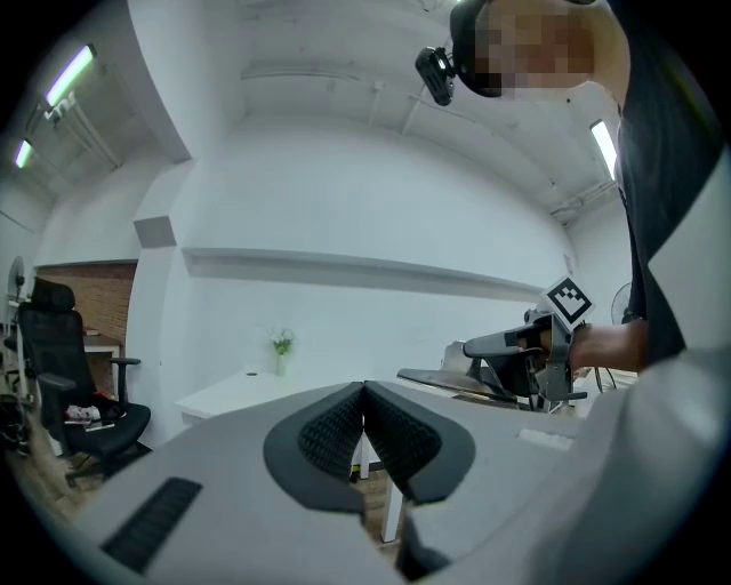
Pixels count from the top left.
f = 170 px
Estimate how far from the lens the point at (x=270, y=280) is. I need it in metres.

1.090 m

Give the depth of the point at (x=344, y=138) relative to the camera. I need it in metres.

1.273 m

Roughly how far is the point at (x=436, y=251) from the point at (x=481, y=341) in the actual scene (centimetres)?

111.1 cm

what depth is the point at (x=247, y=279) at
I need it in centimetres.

105.8 cm

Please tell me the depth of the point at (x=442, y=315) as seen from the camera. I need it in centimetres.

130.4 cm

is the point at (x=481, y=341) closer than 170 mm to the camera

nope

